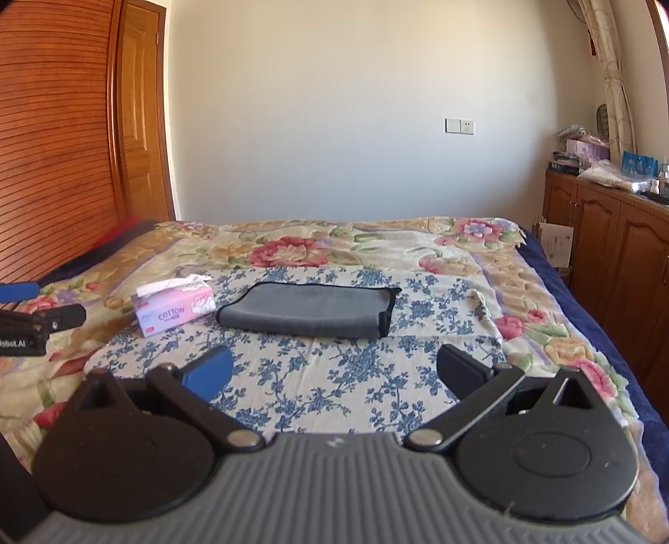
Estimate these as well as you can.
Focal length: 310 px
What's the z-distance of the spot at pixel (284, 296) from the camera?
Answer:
Approx. 59.9 cm.
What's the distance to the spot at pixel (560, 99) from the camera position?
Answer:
Approx. 128.7 cm.
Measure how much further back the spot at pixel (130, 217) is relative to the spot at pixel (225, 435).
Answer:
Approx. 97.3 cm.
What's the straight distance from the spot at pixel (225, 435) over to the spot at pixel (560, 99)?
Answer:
Approx. 215.6 cm.
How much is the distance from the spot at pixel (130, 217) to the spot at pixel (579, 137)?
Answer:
Approx. 221.8 cm.
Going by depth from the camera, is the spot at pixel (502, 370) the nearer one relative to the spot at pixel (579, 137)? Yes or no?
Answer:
Yes.
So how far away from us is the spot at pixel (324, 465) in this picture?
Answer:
Approx. 4.9 cm.
